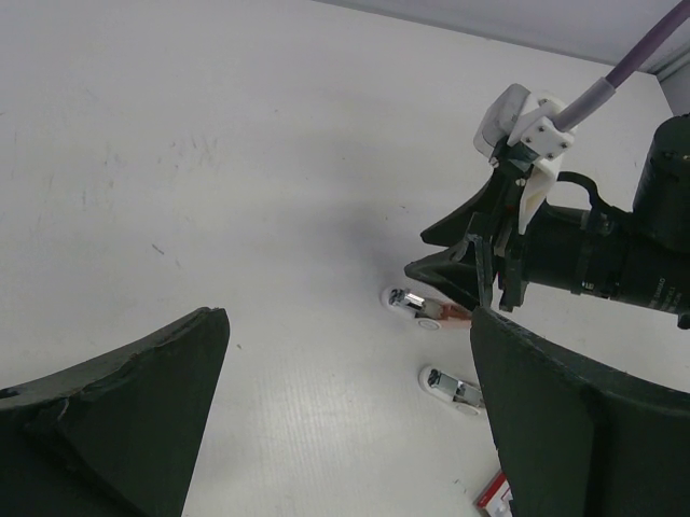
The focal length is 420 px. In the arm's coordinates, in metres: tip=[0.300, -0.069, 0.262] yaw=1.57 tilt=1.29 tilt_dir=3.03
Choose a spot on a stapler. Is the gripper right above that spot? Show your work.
Stapler: at (426, 310)
Going straight down, the gripper lands at: (246, 384)
Offset right in the image: about 0.169 m
Offset up in the image: about 0.078 m
Image right, in the arm's axes = (cos(yaw), sin(yaw)) = (cos(1.57), sin(1.57)) = (0.001, 1.000)
Image up, in the arm's axes = (-sin(yaw), cos(yaw)) = (-1.000, 0.001)
Move = offset right * image right + offset up * image up = 0.169 * (0.001, 1.000) + 0.078 * (-1.000, 0.001) = (-0.078, 0.169) m
Goal = tip + move = (0.300, -0.069) + (-0.078, 0.169) = (0.222, 0.100) m
Length of the move = sqrt((-0.078)^2 + 0.169^2) = 0.186 m
Lined up (within 0.02 m)? 0.186 >= 0.02, so no
